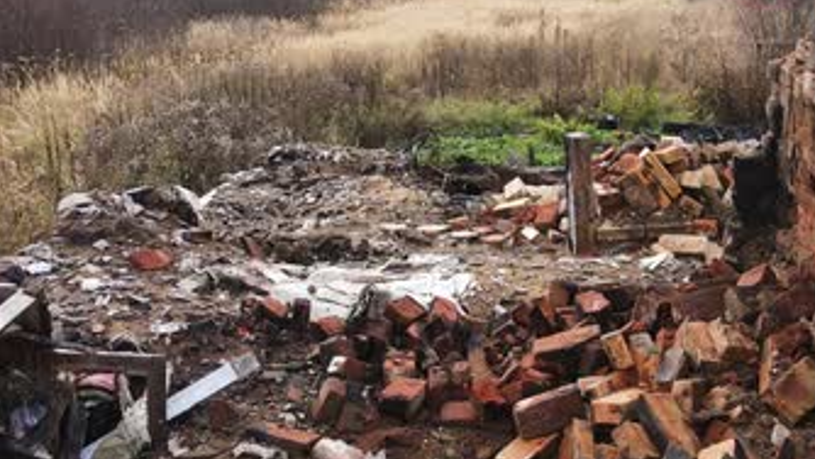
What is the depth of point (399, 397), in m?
4.498
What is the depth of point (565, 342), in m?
4.652
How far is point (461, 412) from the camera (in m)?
4.465
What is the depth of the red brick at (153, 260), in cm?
630.1
